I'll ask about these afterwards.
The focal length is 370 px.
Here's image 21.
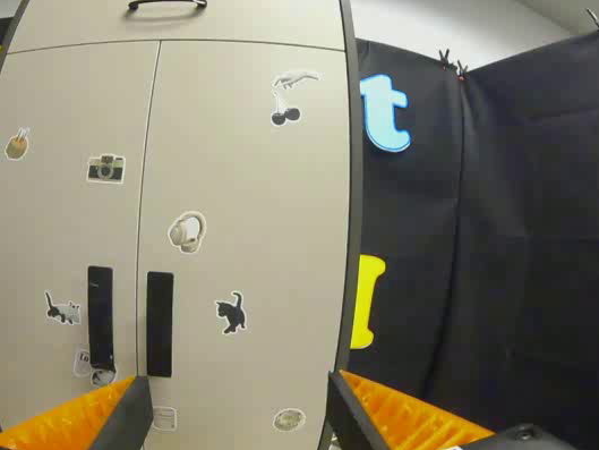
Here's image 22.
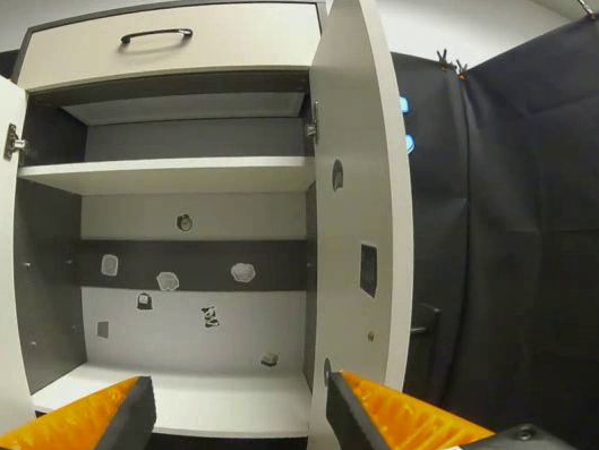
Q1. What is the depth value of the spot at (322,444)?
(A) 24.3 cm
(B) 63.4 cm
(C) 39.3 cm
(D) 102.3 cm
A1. (C) 39.3 cm

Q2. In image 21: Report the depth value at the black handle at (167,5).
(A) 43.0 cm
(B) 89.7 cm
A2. (A) 43.0 cm

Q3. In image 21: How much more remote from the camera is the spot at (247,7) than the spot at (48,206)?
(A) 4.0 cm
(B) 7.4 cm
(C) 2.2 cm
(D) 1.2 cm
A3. (B) 7.4 cm

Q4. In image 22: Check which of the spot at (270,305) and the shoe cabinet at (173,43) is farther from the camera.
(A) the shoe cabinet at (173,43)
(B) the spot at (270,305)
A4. (B) the spot at (270,305)

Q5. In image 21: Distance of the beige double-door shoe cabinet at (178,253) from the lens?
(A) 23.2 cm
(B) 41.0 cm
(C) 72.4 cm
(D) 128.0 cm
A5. (B) 41.0 cm

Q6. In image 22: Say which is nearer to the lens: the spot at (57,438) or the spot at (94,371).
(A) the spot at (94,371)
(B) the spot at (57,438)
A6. (B) the spot at (57,438)

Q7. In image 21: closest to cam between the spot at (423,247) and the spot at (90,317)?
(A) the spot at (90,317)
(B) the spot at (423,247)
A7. (A) the spot at (90,317)

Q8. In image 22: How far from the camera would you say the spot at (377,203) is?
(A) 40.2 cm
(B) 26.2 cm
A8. (B) 26.2 cm

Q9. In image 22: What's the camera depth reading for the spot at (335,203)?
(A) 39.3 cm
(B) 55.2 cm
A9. (A) 39.3 cm

